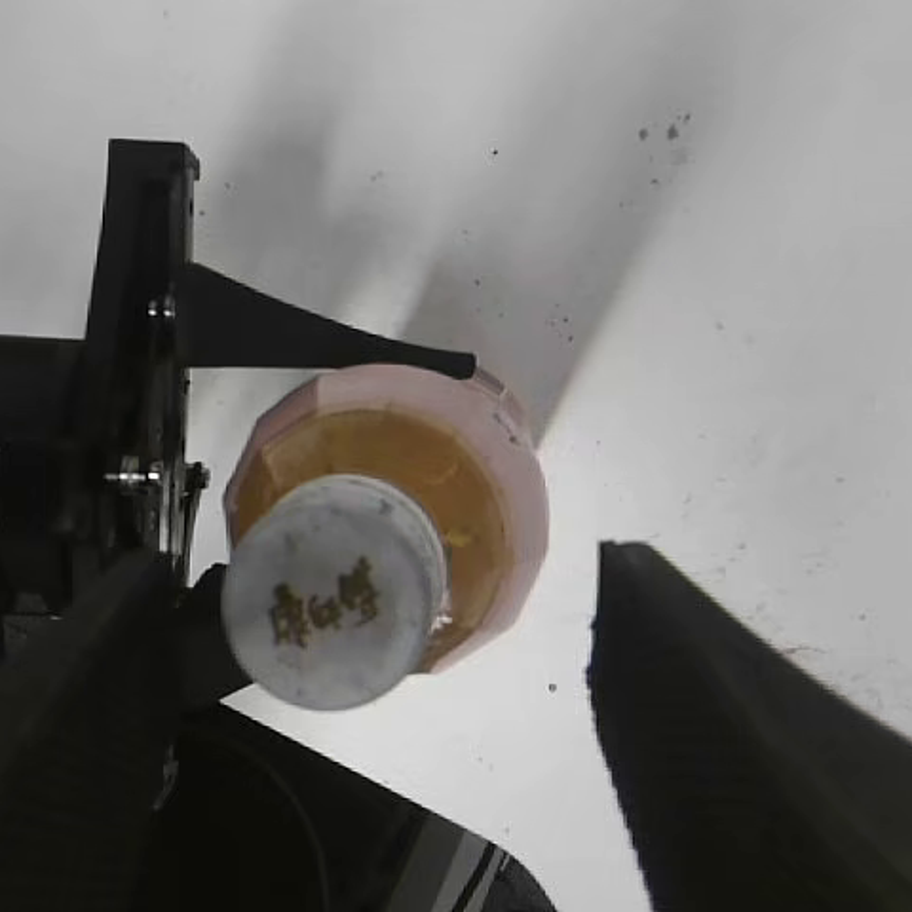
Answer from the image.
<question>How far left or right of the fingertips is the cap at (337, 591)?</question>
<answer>Left: 0.6 centimeters</answer>
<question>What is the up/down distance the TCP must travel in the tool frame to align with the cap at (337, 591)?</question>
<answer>Up: 0.3 centimeters</answer>
